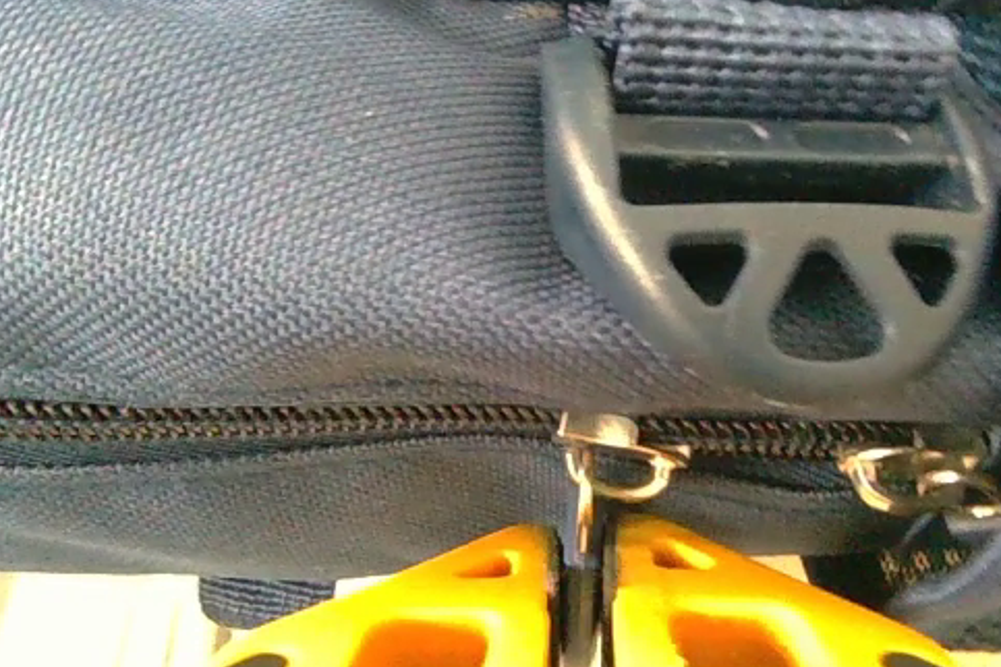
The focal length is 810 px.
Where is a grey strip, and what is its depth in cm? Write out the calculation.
Position in the image: (697, 52)
Opposite edges: (616, 45), (950, 78)
Size in pixels = √((950 − 616)² + (78 − 45)²) = 336 px
Physical size ≈ 2.9 cm
Depth = focal length × physical size ÷ size in pixels = 810 × 2.9 ÷ 336 = 7.0 cm
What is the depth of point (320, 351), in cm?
6.8
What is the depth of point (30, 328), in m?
0.066
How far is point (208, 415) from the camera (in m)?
0.077
